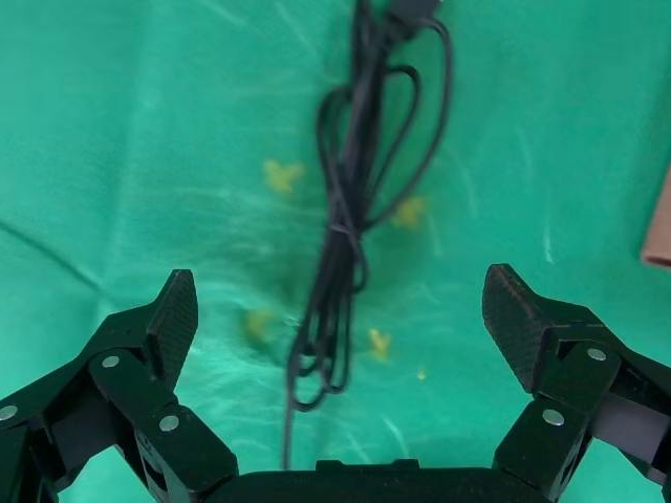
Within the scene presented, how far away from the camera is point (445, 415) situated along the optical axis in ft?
0.72

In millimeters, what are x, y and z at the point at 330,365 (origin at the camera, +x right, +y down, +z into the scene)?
(-2, 49, 198)

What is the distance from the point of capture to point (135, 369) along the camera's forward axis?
93 millimetres

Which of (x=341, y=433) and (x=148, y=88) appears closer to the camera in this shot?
(x=148, y=88)

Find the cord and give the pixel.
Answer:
[340,230]

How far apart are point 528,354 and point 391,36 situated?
0.417ft

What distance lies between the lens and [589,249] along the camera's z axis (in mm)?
224

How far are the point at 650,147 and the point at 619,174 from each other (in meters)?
0.02

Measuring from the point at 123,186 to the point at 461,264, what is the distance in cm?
14.4

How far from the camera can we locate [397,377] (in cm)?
21.0

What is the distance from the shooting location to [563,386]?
0.299 feet

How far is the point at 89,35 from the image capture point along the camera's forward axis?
150 mm

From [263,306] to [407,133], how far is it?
9.2 cm

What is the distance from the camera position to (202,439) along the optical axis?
7.5cm

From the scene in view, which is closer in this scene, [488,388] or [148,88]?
[148,88]

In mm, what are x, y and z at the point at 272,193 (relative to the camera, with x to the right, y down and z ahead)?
(-25, -23, 178)

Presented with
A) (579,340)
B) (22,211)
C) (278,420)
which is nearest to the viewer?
(579,340)

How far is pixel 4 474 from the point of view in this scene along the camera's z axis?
7.0 cm
